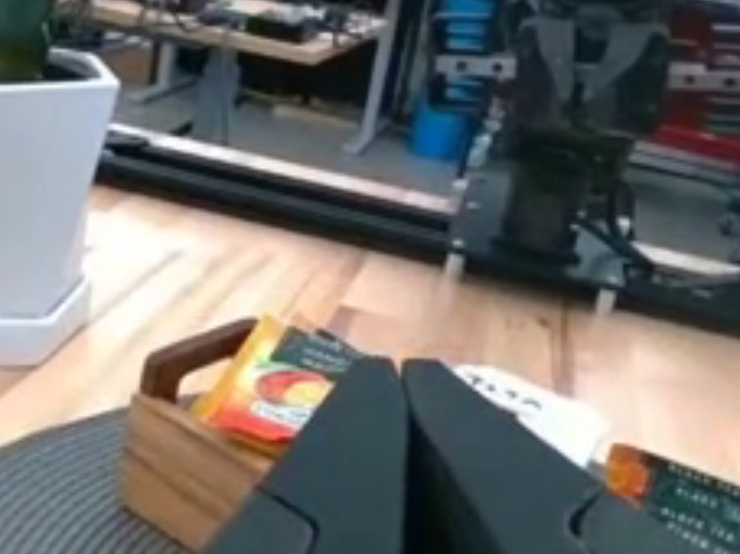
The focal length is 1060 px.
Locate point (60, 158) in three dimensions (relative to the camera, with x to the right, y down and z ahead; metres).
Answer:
(-0.145, -0.056, 0.482)

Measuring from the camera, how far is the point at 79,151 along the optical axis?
0.49 metres

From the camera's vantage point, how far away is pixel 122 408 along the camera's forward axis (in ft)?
1.61

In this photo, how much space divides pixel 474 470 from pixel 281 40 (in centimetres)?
201.0

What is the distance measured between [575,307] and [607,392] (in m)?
0.13

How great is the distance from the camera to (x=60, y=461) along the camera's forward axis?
437 mm

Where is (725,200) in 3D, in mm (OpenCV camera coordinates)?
(1476, -326, 4494)

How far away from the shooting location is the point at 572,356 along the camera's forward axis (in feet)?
2.16

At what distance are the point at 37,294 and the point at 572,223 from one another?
395mm

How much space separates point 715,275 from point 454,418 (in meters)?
0.74

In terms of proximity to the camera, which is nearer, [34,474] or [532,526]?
[532,526]

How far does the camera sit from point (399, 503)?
0.07 meters

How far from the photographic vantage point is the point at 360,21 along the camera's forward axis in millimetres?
2434

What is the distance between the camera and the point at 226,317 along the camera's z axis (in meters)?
0.61

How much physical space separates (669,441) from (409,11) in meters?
4.29

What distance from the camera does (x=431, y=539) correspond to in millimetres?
87

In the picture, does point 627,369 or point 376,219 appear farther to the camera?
point 376,219

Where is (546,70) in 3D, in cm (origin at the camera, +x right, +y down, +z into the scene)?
(9.8, -11.7, 59.5)

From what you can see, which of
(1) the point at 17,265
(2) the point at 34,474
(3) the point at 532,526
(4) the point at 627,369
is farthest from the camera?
(4) the point at 627,369

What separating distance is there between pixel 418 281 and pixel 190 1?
5.446 feet

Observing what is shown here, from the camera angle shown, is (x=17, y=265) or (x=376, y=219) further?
(x=376, y=219)

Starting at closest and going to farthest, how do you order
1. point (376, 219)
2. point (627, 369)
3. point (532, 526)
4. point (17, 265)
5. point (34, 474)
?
point (532, 526), point (34, 474), point (17, 265), point (627, 369), point (376, 219)

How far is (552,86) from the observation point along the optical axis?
1.949 ft
